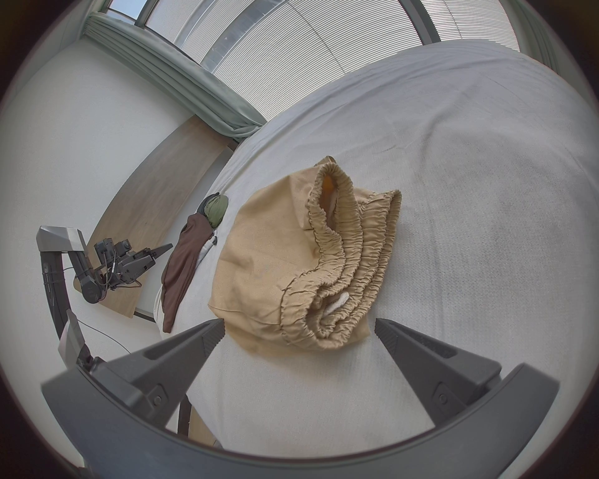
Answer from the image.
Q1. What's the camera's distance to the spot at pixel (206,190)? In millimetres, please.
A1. About 1015 millimetres

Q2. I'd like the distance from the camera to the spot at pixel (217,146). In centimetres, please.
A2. About 109.9 centimetres

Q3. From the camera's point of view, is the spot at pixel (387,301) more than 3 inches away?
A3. Yes

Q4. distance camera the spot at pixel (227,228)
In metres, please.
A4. About 0.413 metres

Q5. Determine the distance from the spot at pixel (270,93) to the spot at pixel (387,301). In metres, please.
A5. About 1.407 metres

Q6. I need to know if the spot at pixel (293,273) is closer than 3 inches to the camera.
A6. No

